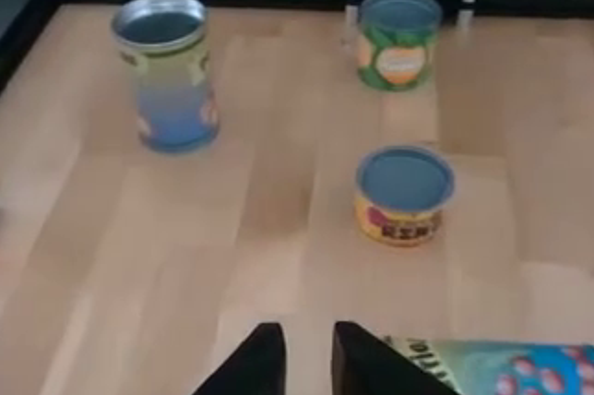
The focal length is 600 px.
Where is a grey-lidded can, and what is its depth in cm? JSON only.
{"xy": [397, 11], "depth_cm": 49.4}
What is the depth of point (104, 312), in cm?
37.9
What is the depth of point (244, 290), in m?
0.384
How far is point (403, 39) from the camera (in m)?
0.474
